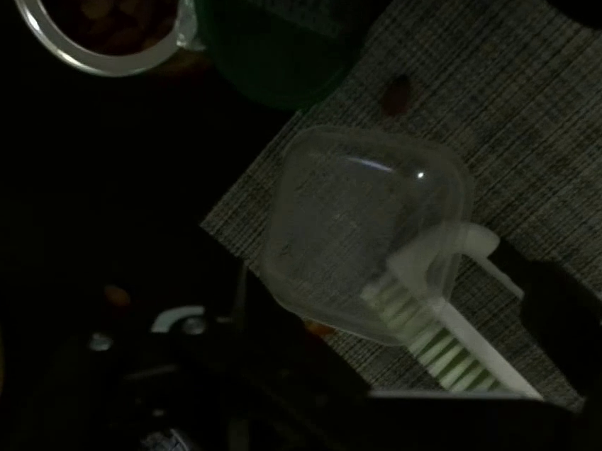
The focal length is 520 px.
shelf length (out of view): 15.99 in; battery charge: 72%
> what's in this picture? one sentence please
a dim view of a clear plastic container and a white-bristled brush on a woven mat, with a green object, part of a round silver-rimmed container and some dark gripper parts around them.
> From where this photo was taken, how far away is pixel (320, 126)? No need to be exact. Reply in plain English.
Its depth is about 252 mm.
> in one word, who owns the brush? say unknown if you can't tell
unknown
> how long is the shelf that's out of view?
15.99 in
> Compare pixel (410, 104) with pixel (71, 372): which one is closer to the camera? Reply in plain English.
Pixel (71, 372), I think.
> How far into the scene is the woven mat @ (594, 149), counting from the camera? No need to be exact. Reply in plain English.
Depth: 230 mm.
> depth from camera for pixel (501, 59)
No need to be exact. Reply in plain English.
I'd say 228 mm.
